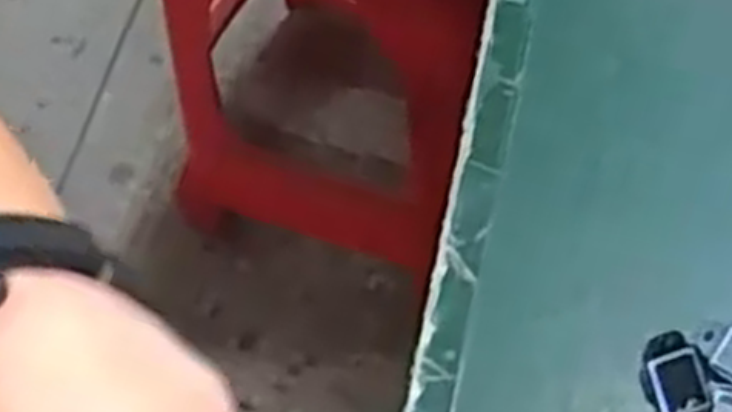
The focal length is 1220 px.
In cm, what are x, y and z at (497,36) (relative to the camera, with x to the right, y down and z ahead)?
(4.3, -5.5, 39.0)

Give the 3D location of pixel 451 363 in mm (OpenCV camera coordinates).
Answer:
(23, 42, 332)

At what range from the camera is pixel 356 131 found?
124.9cm

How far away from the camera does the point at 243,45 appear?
1.346m

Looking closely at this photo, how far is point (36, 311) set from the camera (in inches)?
9.49

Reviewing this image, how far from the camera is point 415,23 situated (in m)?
0.824

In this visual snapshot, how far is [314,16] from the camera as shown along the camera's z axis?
1332 millimetres

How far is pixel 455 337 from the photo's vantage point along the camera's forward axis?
33.5 centimetres

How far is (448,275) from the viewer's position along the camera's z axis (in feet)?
1.133

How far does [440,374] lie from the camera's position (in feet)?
1.083

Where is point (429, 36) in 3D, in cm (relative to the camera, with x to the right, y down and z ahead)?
(4.3, -11.5, 82.1)

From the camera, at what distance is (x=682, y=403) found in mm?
316
